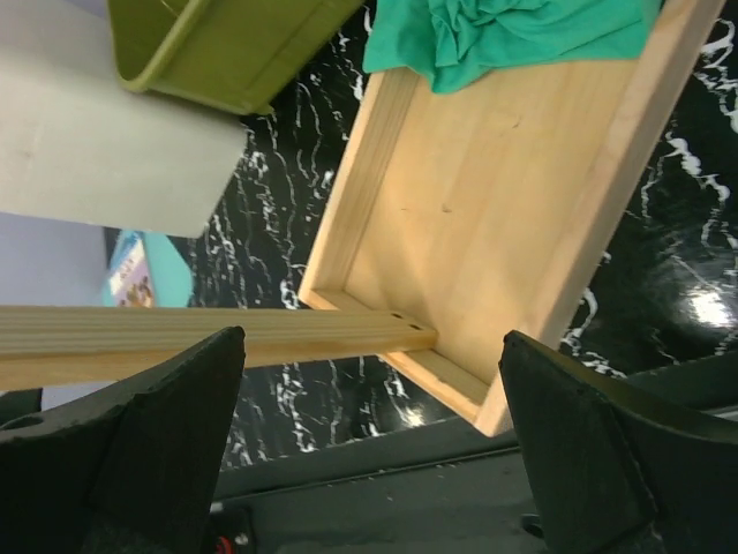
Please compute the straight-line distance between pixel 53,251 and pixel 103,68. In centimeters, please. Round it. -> 55 centimeters.
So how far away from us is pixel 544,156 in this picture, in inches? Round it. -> 14 inches.
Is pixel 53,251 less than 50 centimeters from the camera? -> No.
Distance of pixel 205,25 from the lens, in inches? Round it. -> 17 inches.
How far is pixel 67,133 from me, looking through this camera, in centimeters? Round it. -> 49 centimeters.
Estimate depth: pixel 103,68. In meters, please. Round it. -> 0.50 meters.
